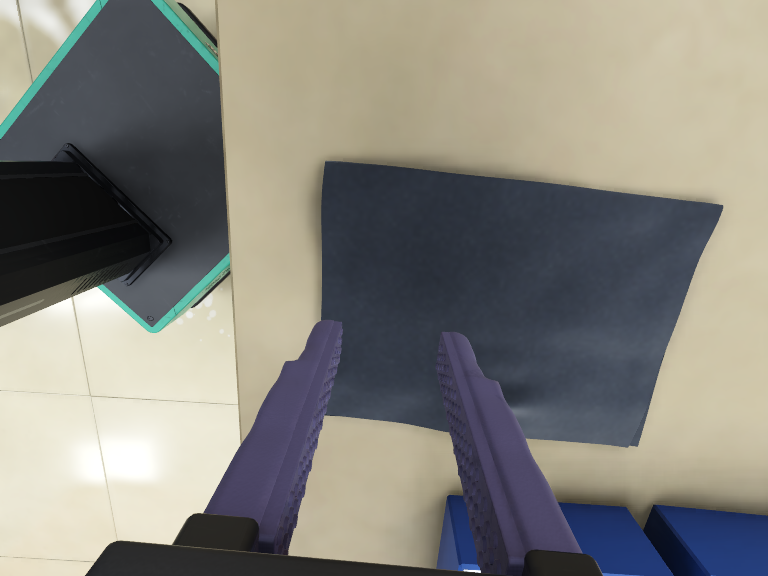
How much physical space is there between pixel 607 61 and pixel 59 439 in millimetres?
1459

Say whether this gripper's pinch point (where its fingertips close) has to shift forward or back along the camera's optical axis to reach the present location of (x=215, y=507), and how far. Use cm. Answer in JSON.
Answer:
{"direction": "back", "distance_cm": 9.4}

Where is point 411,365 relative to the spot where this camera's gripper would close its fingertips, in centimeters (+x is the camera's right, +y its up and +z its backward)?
(1.4, -2.1, -6.3)

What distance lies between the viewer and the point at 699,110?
0.191 meters

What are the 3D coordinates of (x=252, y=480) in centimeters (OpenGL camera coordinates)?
(-2.6, -3.8, -7.9)

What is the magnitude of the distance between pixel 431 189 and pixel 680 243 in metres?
0.133

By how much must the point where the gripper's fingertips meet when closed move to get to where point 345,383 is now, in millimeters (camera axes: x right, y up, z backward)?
(-25, -32, -66)

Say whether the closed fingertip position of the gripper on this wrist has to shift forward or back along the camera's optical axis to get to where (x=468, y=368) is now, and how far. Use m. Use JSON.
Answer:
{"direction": "back", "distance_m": 0.033}

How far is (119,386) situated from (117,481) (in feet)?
1.046

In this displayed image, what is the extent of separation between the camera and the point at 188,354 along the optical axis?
1.015 meters

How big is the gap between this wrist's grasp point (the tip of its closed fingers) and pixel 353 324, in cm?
6.1

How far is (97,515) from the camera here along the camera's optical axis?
1.180 m

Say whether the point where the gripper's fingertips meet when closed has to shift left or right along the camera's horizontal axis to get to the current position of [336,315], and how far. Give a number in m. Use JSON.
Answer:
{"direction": "left", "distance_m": 0.029}

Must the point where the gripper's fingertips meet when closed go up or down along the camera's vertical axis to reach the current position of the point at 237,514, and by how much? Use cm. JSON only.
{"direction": "down", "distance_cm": 1.7}

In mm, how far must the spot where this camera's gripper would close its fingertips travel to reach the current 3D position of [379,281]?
57

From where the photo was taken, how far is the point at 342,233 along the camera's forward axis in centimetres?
20.5

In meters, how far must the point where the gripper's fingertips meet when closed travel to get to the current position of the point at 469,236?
0.077

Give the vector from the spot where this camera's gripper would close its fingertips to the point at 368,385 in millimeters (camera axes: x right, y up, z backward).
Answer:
(-12, -34, -66)

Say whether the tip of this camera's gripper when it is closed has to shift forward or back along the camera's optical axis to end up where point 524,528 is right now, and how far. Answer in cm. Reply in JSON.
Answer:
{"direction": "back", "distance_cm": 9.2}

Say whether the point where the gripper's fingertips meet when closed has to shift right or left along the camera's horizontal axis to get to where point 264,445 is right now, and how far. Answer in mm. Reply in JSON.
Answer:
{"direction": "left", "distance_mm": 29}
